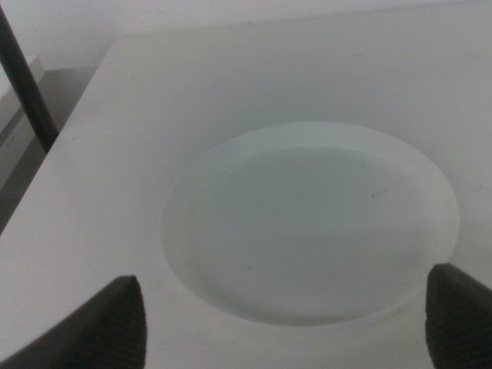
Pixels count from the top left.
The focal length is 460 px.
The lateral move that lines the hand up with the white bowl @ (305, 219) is 1.7cm right.
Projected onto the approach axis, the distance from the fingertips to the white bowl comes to 17.8cm.
